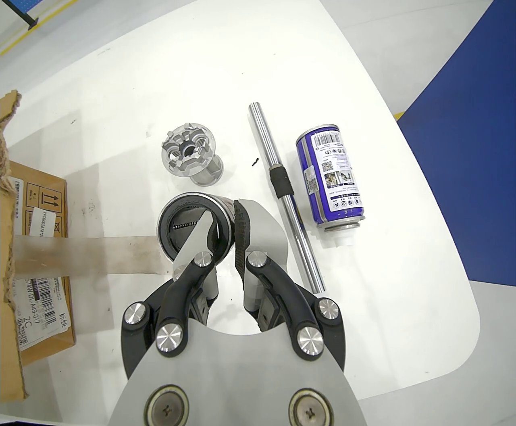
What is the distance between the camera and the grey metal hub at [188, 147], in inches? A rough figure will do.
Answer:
approximately 8 in
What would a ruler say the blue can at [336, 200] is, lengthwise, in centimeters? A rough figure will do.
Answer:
approximately 10 cm
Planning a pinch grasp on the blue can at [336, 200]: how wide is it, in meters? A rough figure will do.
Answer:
approximately 0.04 m
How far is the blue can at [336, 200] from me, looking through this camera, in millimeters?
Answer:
approximately 162 mm
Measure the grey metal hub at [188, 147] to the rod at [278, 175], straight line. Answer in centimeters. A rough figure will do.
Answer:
approximately 10 cm
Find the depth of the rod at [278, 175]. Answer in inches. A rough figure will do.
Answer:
approximately 8 in
